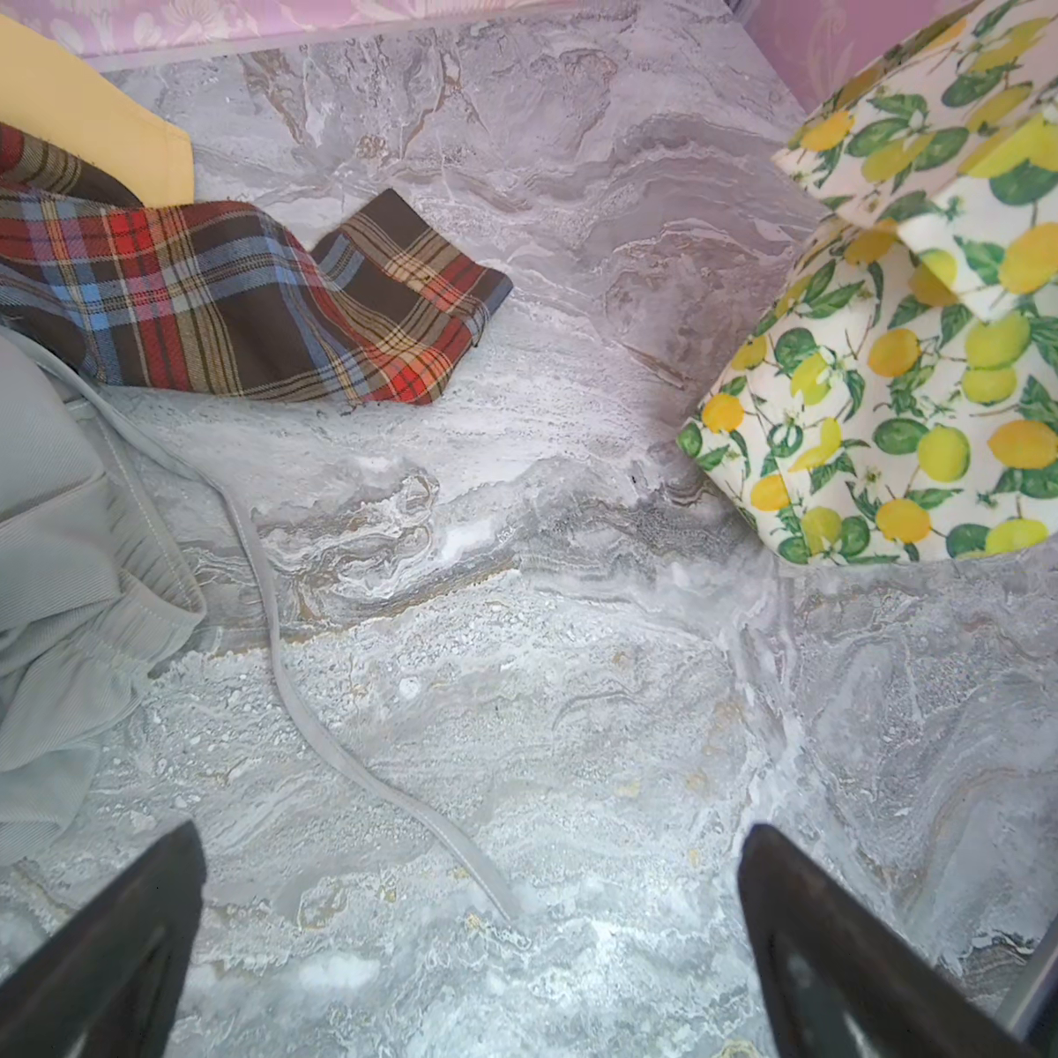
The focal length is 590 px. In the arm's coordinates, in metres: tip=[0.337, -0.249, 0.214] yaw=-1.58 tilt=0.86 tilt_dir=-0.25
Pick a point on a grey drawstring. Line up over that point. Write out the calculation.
Grey drawstring: pixel (316, 733)
Where the gripper would land: (346, 797)
Offset right in the picture ≈ -0.016 m
Offset up in the picture ≈ 0.027 m
Picture right, in the arm's axes = (cos(yaw), sin(yaw)) = (cos(-1.58), sin(-1.58)) = (-0.009, -1.000)
Picture up, in the arm's axes = (-sin(yaw), cos(yaw)) = (1.000, -0.009)
Move = offset right · picture right + offset up · picture up = -0.016 · (-0.009, -1.000) + 0.027 · (1.000, -0.009) = (0.027, 0.016) m
Goal = tip + move = (0.337, -0.249) + (0.027, 0.016) = (0.364, -0.233) m
Length of the move = √(0.027² + 0.016²) = 0.031 m
Already lined up (within 0.02 m)? 0.031 ≥ 0.02, so no
